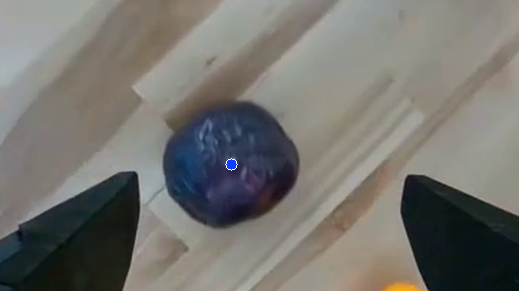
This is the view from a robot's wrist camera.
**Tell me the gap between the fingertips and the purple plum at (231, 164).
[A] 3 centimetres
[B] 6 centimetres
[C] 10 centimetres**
[C] 10 centimetres

